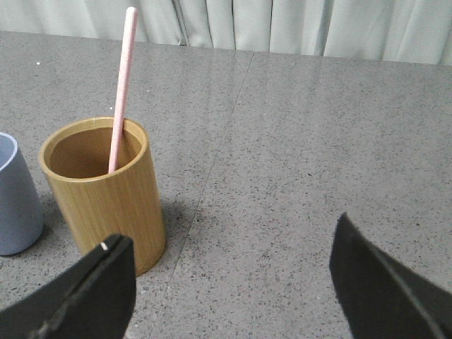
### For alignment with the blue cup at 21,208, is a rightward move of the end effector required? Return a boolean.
false

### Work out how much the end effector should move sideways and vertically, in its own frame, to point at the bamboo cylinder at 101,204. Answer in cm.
9.5 centimeters to the left; 5.0 centimeters down

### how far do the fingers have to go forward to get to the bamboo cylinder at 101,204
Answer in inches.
5.2 inches

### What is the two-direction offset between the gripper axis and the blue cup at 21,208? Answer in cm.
19.1 centimeters to the left; 8.4 centimeters down

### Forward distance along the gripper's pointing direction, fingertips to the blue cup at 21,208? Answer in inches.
7.4 inches

